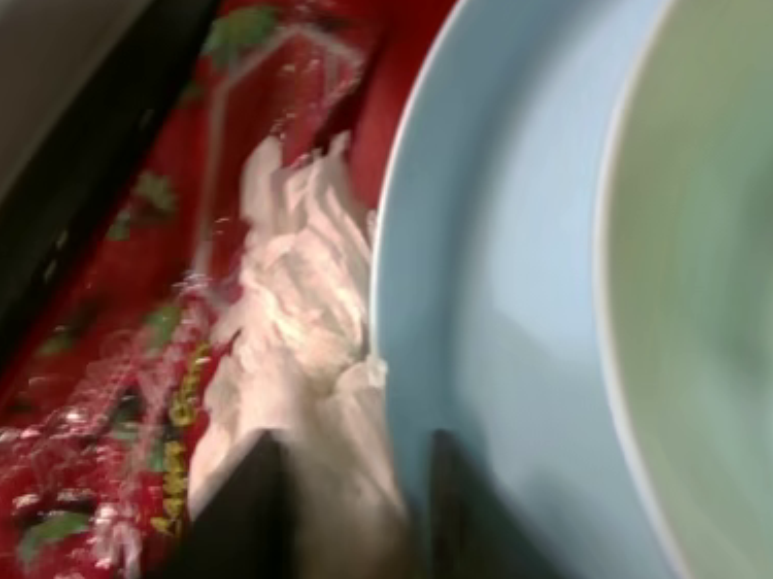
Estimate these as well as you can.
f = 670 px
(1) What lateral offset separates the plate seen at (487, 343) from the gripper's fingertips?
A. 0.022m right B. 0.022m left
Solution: A
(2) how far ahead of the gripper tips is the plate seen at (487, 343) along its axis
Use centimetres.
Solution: 1.9cm.
